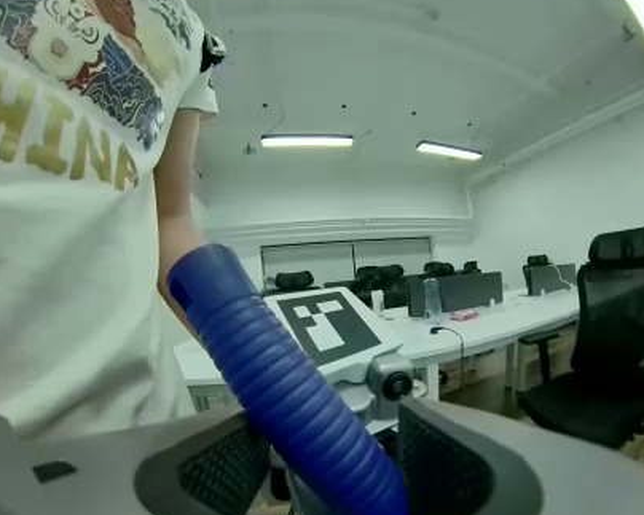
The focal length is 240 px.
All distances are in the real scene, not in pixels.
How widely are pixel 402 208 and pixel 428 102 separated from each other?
199.4cm

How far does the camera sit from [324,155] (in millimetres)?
4421

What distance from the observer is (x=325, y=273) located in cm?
478.5

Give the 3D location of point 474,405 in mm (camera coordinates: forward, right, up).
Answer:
(1546, 1258, -1195)

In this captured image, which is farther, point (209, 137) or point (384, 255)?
point (384, 255)

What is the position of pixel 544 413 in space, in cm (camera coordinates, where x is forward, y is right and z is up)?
(64.8, 93.6, -62.8)

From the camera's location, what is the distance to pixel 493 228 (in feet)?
13.80

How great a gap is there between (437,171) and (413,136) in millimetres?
1138

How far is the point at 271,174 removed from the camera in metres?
4.37

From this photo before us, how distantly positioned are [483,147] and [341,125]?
2.86 meters

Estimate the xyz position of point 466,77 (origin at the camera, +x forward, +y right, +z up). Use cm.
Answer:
(256.7, 185.9, 245.7)

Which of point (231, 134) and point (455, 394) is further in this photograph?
point (231, 134)

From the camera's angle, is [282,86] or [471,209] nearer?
[282,86]

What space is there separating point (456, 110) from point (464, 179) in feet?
6.29

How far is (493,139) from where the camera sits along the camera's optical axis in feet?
12.43

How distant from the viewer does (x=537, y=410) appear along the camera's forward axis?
68.4 centimetres

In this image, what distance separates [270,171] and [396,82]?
2568 millimetres

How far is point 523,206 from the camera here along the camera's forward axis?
3494 millimetres

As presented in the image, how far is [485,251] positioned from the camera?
4423 millimetres

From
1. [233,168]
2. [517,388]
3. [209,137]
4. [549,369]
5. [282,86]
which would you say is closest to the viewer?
[549,369]

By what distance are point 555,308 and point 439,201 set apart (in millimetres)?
3962

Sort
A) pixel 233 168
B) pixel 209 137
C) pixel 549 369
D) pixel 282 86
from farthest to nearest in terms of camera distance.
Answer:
pixel 233 168
pixel 209 137
pixel 282 86
pixel 549 369

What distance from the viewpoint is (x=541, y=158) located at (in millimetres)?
3054
